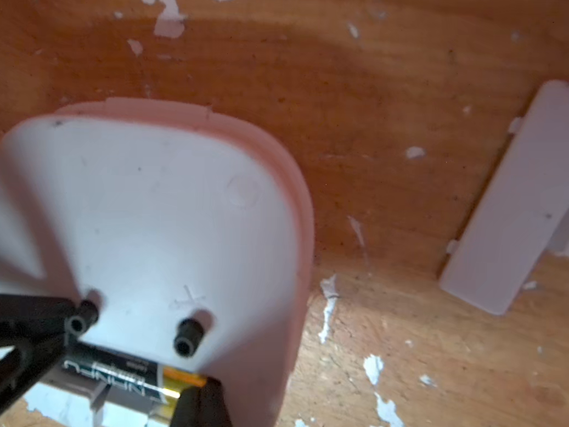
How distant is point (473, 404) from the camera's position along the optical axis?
0.443 feet

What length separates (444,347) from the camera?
13.1 centimetres

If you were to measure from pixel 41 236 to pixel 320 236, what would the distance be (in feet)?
0.277

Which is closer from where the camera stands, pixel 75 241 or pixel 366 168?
pixel 75 241

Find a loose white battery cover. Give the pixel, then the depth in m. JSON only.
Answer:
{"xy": [529, 196], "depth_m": 0.118}

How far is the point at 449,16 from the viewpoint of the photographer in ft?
0.356

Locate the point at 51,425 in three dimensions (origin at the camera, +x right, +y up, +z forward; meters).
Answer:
(-0.108, -0.092, 0.154)

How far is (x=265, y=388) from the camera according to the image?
0.100m

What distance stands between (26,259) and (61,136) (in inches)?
1.46

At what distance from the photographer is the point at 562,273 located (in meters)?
0.123

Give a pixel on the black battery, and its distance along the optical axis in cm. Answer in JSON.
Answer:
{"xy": [119, 372], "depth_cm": 10.0}

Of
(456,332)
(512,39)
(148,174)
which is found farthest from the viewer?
(456,332)

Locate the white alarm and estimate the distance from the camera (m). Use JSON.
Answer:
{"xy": [147, 218], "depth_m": 0.087}

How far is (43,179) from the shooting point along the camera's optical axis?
8.5cm

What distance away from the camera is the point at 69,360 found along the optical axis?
3.92 inches

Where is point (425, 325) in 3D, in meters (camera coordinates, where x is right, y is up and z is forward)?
(0.042, -0.032, 0.130)

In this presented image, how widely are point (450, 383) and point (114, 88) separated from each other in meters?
0.142

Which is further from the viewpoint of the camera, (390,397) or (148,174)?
(390,397)

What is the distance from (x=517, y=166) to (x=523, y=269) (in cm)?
2.8

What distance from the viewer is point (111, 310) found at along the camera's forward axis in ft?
0.310
